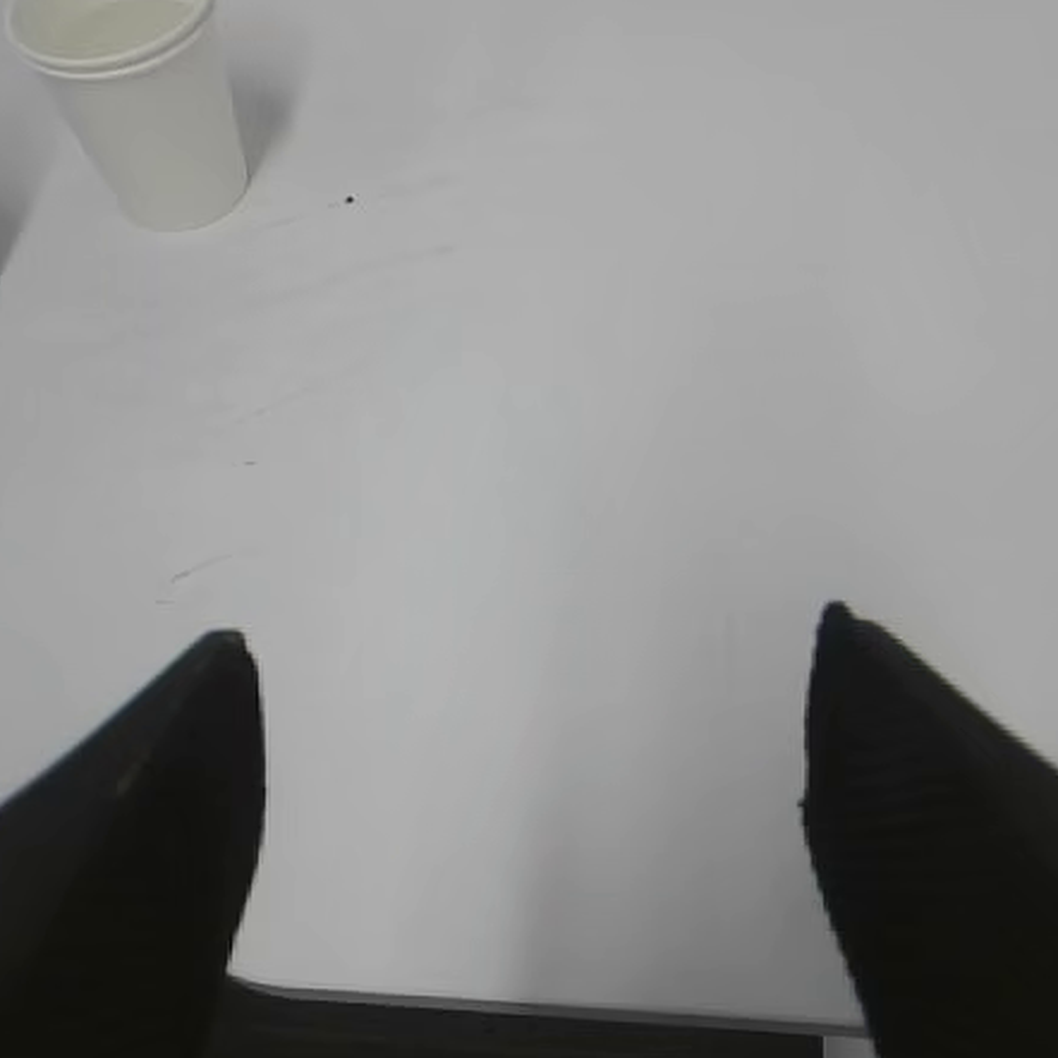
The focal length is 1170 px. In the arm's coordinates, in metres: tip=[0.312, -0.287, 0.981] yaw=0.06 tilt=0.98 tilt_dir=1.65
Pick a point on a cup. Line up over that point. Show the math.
Cup: pixel (140, 82)
Going straight down, the gripper lands at: (554, 996)
Offset right in the image: about -0.132 m
Offset up in the image: about 0.282 m
Image right, in the arm's axes = (cos(yaw), sin(yaw)) = (cos(0.06), sin(0.06)) = (0.998, 0.060)
Image up, in the arm's axes = (-sin(yaw), cos(yaw)) = (-0.060, 0.998)
Move = offset right * image right + offset up * image up = -0.132 * (0.998, 0.060) + 0.282 * (-0.060, 0.998) = (-0.149, 0.274) m
Target = tip + move = (0.312, -0.287) + (-0.149, 0.274) = (0.163, -0.013) m
Length of the move = sqrt((-0.149)^2 + 0.274^2) = 0.312 m
Lined up before the move (within 0.02 m)? 0.312 >= 0.02, so no
